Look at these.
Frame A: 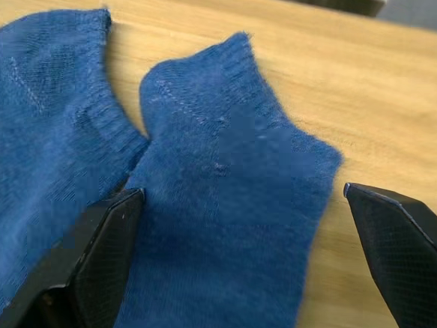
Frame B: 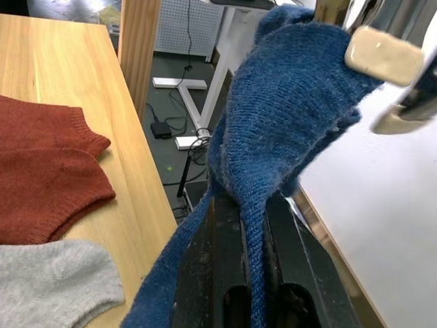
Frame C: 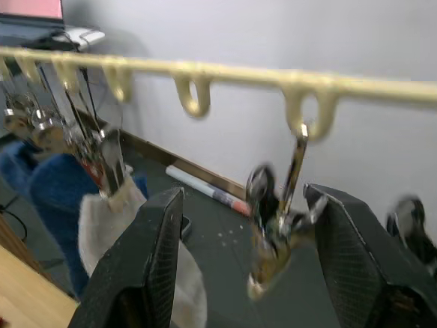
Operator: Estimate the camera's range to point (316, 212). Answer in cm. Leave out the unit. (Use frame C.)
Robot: 9.3
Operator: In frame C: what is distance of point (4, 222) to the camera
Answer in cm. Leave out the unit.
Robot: 47.7
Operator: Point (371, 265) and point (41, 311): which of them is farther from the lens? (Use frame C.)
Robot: point (41, 311)
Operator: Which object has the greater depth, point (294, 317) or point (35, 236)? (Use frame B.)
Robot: point (35, 236)
